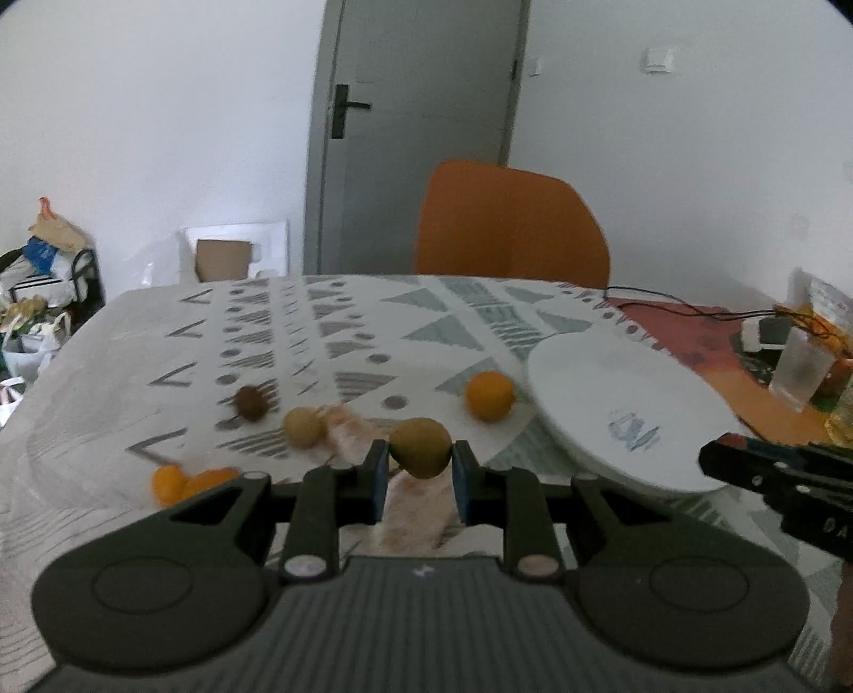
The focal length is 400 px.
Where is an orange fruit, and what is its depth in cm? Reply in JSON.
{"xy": [490, 393], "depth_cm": 29.1}
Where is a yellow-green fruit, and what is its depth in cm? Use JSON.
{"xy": [421, 443], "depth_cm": 13.8}
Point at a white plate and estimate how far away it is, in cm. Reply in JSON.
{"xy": [635, 417], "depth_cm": 31.8}
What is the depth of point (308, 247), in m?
1.645
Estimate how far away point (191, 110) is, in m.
1.170
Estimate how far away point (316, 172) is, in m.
1.483
